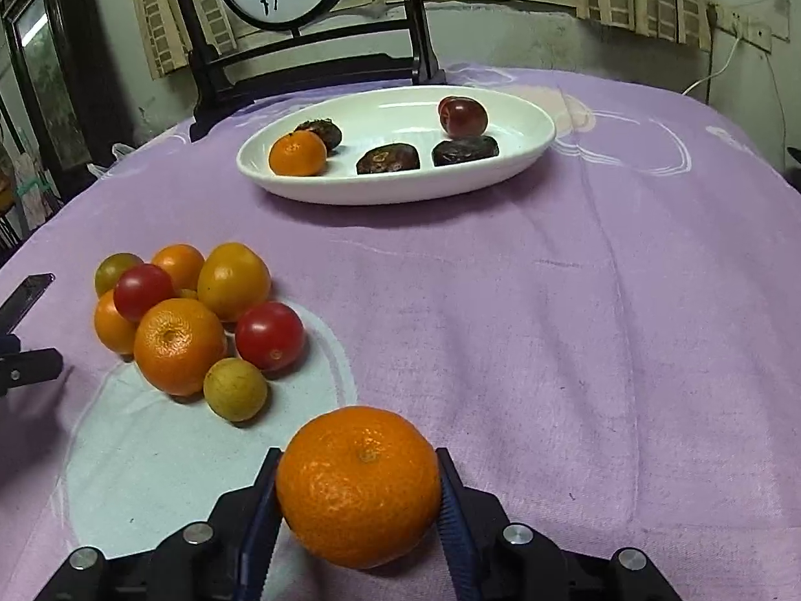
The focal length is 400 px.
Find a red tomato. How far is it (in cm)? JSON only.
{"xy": [268, 332], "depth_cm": 15.7}
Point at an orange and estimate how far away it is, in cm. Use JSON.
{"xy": [358, 475], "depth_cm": 9.3}
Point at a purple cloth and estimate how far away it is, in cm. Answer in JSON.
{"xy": [632, 335], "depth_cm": 14.4}
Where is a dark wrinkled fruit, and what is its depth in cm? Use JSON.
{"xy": [391, 157], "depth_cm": 22.7}
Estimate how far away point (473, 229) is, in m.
0.210
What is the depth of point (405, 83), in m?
0.445
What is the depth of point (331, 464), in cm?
9.6
